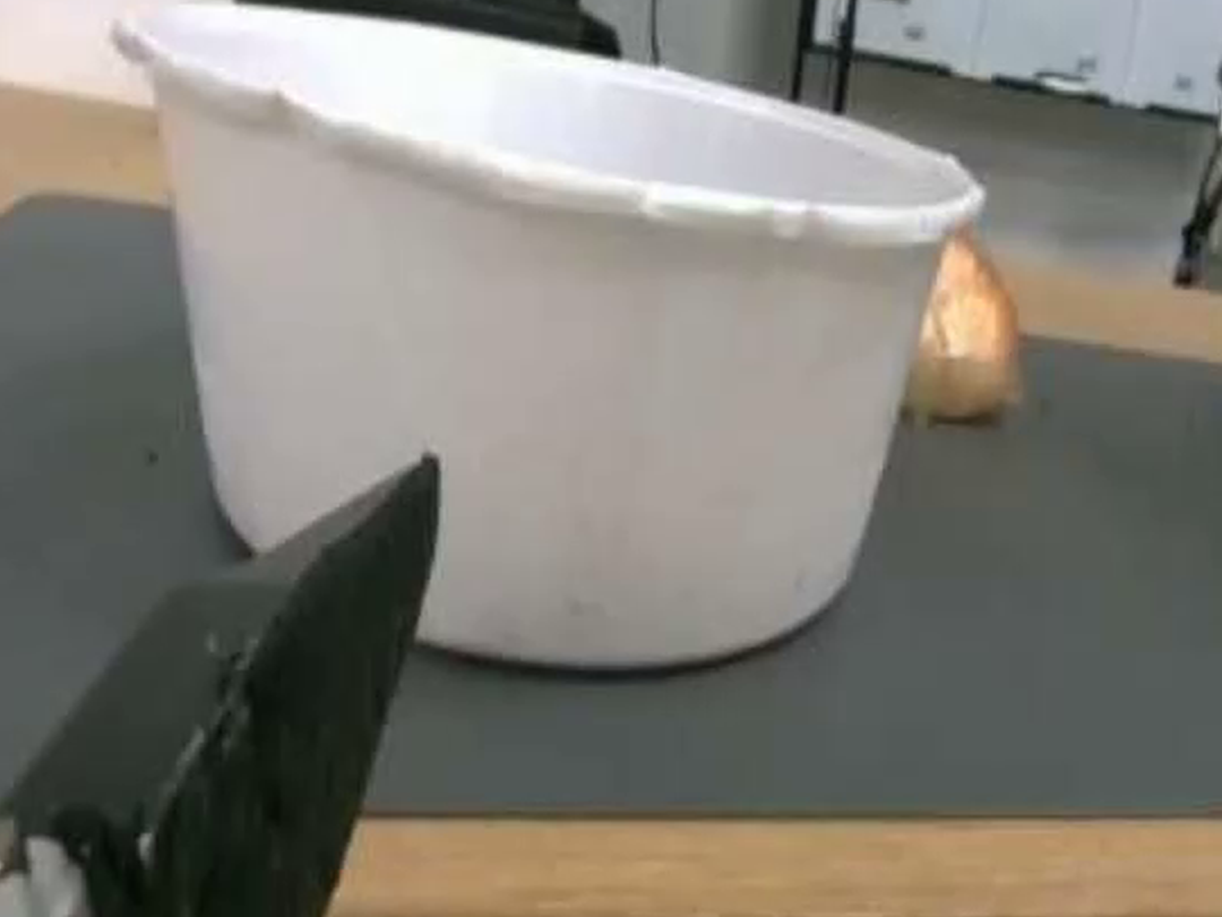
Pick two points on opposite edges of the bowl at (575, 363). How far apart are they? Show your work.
Physical size: about 18.2 cm
Edge pixels: (184, 289), (895, 425)
Size in pixels = sqrt((895 - 184)^2 + (425 - 289)^2) = 724 px
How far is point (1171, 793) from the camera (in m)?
0.289
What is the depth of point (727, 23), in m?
2.892
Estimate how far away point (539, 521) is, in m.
0.257
